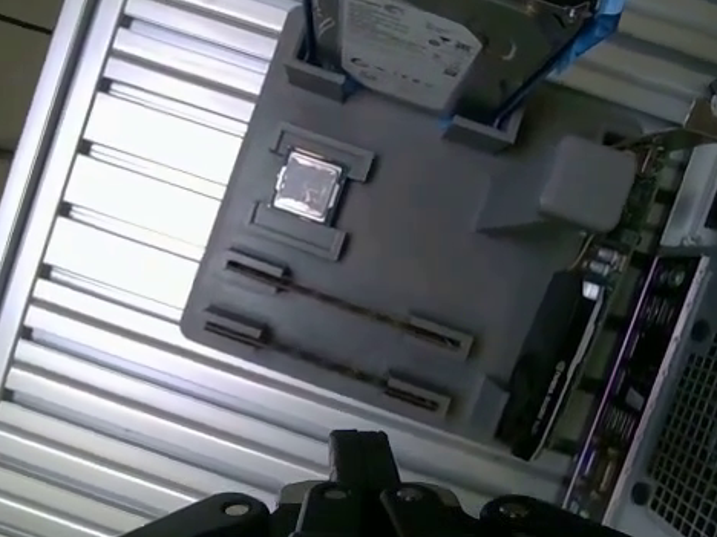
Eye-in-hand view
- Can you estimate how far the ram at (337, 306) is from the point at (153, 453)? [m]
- ~0.143 metres
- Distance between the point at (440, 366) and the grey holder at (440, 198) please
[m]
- ~0.097 metres
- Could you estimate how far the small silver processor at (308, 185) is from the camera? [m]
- ~0.337 metres
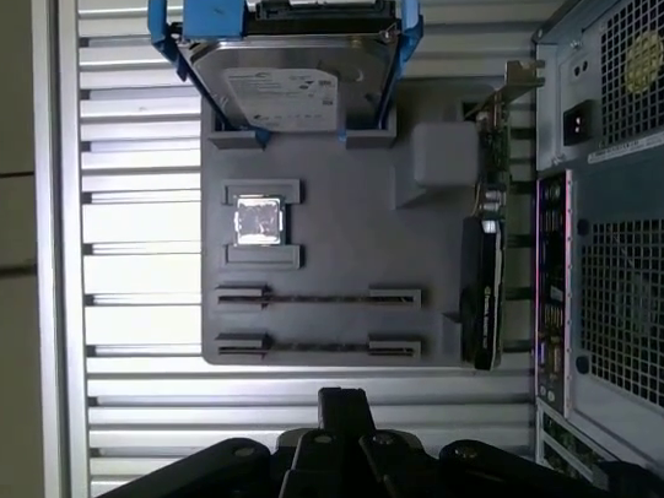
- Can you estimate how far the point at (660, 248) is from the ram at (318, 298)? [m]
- ~0.208 metres
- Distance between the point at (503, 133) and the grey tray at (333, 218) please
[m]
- ~0.130 metres
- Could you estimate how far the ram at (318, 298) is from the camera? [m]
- ~0.355 metres
